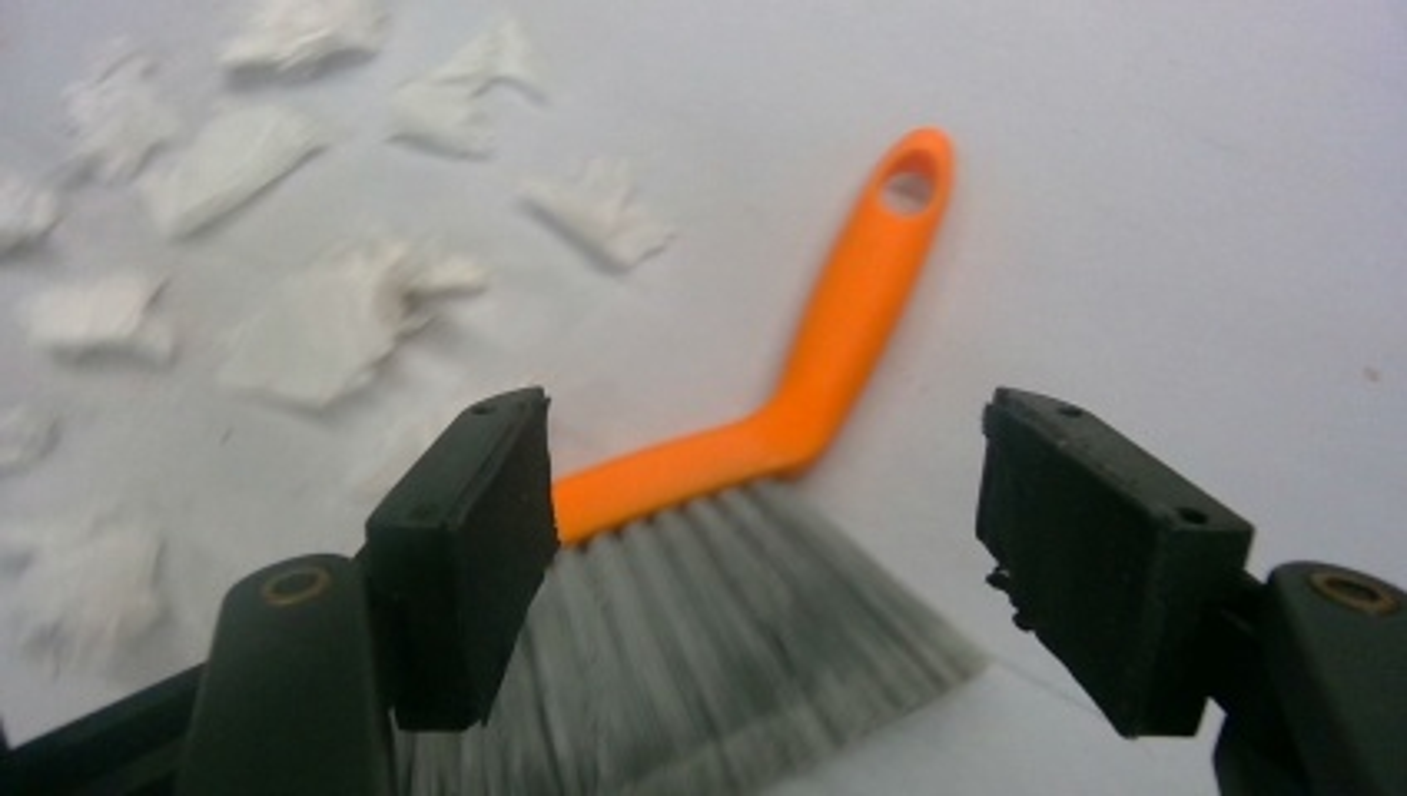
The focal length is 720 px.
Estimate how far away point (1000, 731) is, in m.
0.161
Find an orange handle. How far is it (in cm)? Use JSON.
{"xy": [764, 446], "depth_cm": 17.3}
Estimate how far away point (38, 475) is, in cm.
19.6
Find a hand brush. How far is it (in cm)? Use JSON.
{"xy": [731, 645], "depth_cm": 15.9}
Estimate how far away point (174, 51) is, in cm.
26.0
